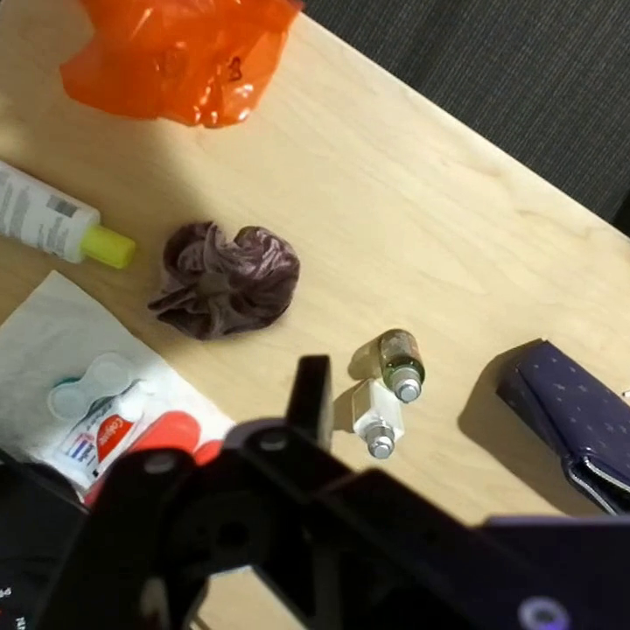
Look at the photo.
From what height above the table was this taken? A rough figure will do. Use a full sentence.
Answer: The camera is 45 centimetres above the table.
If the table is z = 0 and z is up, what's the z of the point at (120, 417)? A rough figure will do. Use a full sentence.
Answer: Measured up from the table, the point at (120, 417) is at 2 centimetres.
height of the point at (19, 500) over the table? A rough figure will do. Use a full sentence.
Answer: The point at (19, 500) is 5 centimetres above the table.
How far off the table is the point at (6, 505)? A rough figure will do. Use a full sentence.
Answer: Relative to the table, the height of the point at (6, 505) is 6 centimetres.
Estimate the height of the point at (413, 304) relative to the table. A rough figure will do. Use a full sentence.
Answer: The point at (413, 304) is 0 centimetres above the table.
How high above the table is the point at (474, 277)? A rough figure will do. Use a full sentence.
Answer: Relative to the table, the height of the point at (474, 277) is 0 centimetres.
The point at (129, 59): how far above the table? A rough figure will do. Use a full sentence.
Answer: Relative to the table, the height of the point at (129, 59) is 4 centimetres.
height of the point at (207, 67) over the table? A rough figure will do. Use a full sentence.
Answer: The point at (207, 67) is 2 centimetres above the table.
